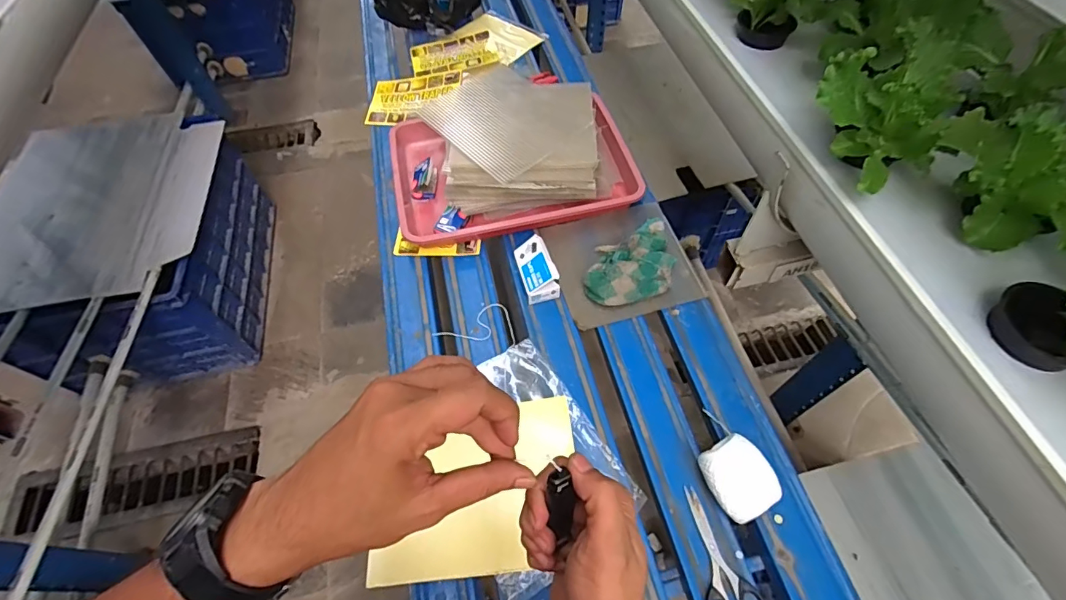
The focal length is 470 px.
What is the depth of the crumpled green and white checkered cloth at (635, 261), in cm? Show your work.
Endpoints: (583, 285), (675, 258)
True span ~ 15.2 cm
Span in the image = sqrt((675 - 583)**2 + (285 - 258)**2) = 96 px
Distance from the camera = focal length * true span / span in the image = 470 * 15.2 / 96 = 74.4 cm
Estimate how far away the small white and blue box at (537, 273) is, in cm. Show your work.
Endpoints: (534, 233), (556, 299)
True span ~ 10.8 cm
Span in the image = sqrt((556 - 534)**2 + (299 - 233)**2) = 70 px
Distance from the camera = focal length * true span / span in the image = 470 * 10.8 / 70 = 72.5 cm
